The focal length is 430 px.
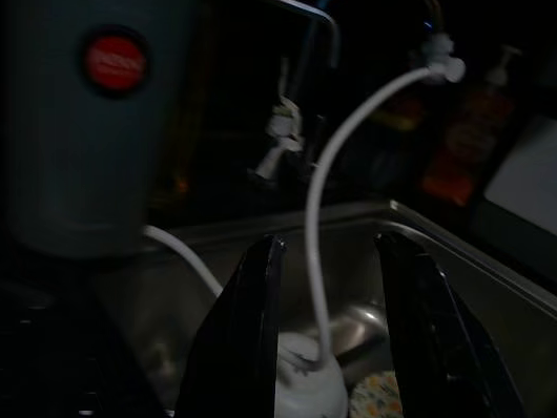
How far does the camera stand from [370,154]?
0.694m

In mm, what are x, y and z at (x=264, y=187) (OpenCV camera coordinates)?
(-18, -29, 564)

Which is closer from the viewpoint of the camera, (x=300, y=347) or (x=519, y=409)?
(x=519, y=409)

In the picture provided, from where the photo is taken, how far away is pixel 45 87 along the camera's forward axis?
0.888ft

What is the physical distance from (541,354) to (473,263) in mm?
148

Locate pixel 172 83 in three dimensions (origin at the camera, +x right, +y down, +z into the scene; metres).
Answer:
(-0.076, -0.091, 0.310)

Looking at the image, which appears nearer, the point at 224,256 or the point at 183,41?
the point at 183,41

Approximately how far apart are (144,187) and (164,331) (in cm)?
17.0

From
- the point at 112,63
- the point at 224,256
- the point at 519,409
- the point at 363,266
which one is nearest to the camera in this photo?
the point at 519,409

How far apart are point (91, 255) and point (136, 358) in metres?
0.104

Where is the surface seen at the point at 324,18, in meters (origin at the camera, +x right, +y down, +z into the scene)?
(0.038, -0.158, 0.344)

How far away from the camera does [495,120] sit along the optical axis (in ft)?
2.266

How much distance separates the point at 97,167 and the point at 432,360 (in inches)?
11.19

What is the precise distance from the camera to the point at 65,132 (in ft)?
0.934

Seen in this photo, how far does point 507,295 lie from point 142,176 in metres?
0.530

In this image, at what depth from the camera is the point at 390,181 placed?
2.398ft

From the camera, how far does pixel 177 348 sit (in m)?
0.463

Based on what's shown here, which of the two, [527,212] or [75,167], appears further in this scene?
[527,212]

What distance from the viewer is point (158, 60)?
28.6cm

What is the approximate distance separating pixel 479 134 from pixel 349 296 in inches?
13.80

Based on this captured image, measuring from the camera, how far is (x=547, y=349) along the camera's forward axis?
0.565 meters

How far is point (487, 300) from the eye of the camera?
61.4 cm

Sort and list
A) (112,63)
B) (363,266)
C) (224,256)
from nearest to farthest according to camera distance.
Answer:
(112,63) < (224,256) < (363,266)
